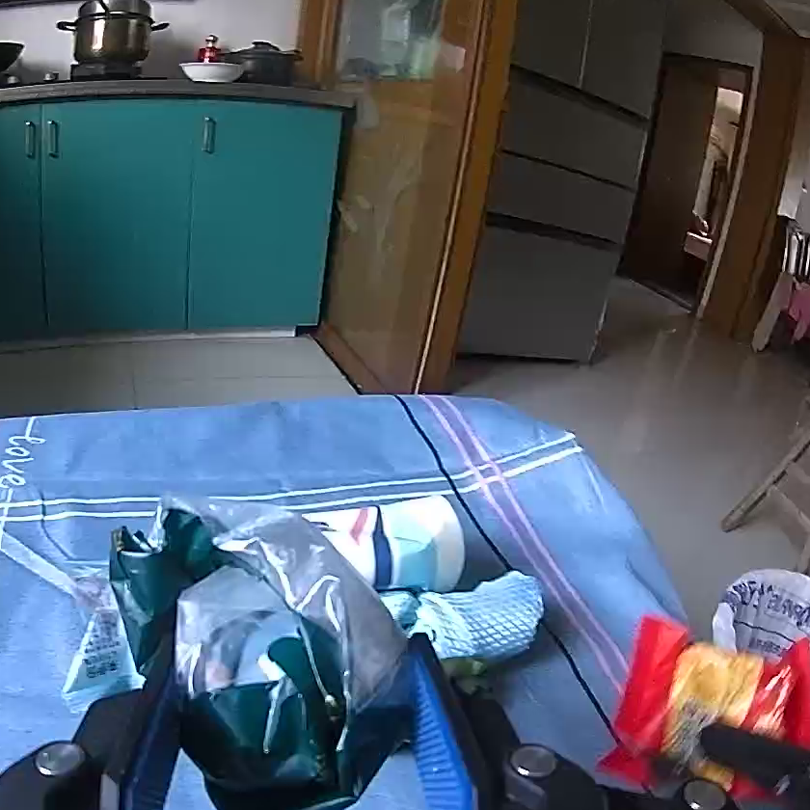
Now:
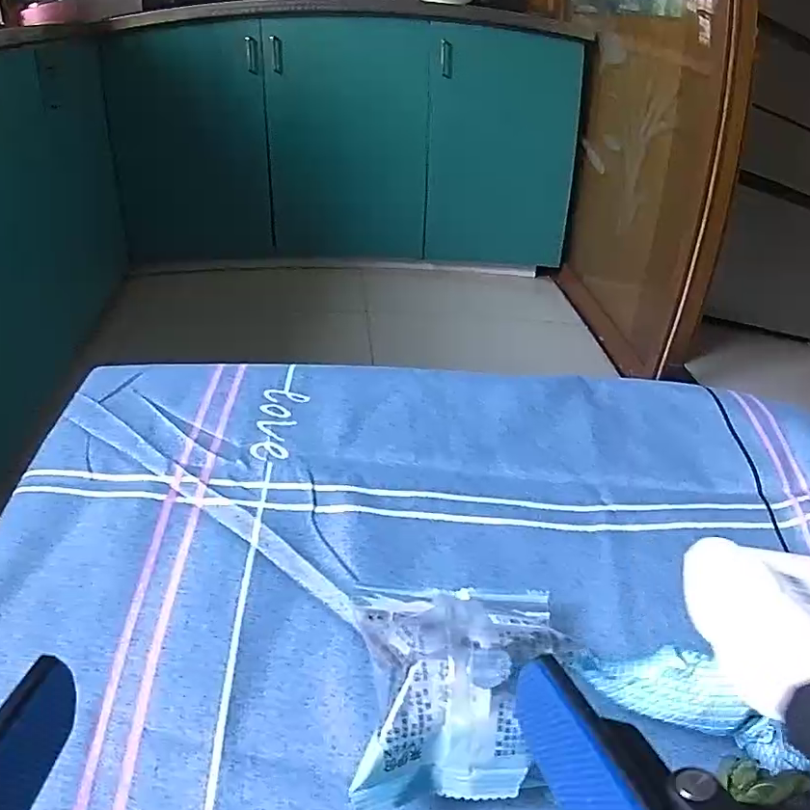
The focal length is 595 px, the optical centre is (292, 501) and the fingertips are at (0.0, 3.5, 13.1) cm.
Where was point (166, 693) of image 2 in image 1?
out of view
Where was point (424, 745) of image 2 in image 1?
[118, 658]
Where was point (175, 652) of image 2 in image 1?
out of view
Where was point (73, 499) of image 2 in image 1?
out of view
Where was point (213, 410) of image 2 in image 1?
out of view
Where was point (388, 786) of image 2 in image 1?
[93, 689]
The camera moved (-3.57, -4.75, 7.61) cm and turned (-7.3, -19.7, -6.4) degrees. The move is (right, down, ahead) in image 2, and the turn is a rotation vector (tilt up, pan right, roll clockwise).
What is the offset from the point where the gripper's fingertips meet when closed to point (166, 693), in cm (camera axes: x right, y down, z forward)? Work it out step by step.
In image 1: out of view, so can't triangulate
Depth ≈ 21.4 cm
Right of the camera ≈ -4.8 cm
Down from the camera ≈ 7.3 cm
From the fingertips = (right, down, depth) − fingertips = (-4.8, 7.3, 21.4) − (0.0, 3.5, 13.1) = (-4.8, 3.8, 8.3) cm
Between the fingers? no
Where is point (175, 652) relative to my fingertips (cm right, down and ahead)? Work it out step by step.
In image 1: out of view, so can't triangulate
Depth ≈ 22.7 cm
Right of the camera ≈ -4.7 cm
Down from the camera ≈ 6.0 cm
From the fingertips = (right, down, depth) − fingertips = (-4.7, 6.0, 22.7) − (0.0, 3.5, 13.1) = (-4.7, 2.5, 9.6) cm
Between the fingers? no
